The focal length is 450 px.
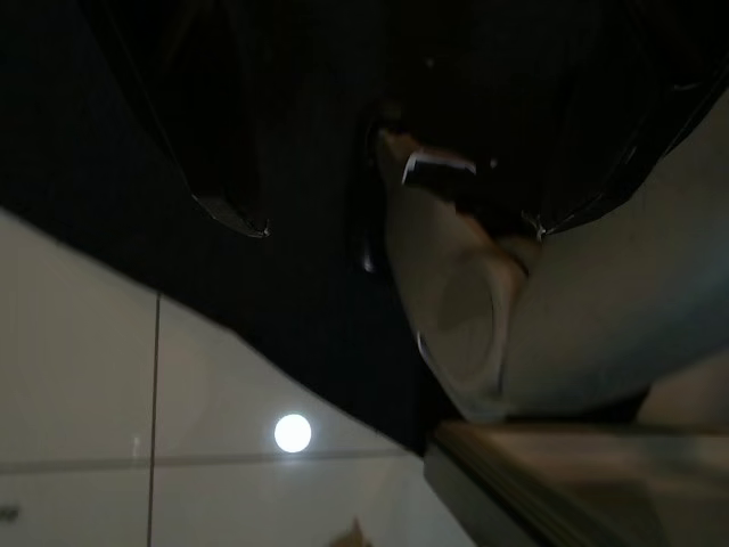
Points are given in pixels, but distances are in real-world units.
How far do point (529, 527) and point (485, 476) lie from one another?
0.156 ft

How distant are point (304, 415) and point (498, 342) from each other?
0.364m

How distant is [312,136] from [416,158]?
0.422 ft

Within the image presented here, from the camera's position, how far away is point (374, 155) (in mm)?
489

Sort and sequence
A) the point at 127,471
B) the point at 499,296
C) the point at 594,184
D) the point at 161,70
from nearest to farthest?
the point at 161,70
the point at 594,184
the point at 499,296
the point at 127,471

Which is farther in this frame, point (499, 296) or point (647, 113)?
point (499, 296)

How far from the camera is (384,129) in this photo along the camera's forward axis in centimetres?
48.9

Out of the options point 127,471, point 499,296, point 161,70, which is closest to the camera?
point 161,70

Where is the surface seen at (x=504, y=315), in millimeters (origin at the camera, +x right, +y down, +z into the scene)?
(58, 14, 193)

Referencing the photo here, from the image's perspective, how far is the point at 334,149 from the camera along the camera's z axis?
487 mm

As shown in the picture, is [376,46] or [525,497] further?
[376,46]

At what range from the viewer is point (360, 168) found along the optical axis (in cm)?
48.8

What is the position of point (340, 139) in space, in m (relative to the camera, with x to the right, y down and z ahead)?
(-0.031, -0.152, 0.487)

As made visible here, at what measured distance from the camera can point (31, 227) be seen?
453 millimetres

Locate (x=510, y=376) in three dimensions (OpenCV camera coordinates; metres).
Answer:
(0.062, 0.042, 0.197)

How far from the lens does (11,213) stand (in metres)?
0.450

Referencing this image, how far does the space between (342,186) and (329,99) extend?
95mm

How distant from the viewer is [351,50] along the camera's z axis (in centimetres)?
49.0

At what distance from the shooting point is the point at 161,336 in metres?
0.482

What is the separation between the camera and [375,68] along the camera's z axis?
1.616 feet

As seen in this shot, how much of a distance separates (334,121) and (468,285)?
0.328 meters

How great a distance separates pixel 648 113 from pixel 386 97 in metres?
0.456

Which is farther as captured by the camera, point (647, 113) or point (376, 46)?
point (376, 46)
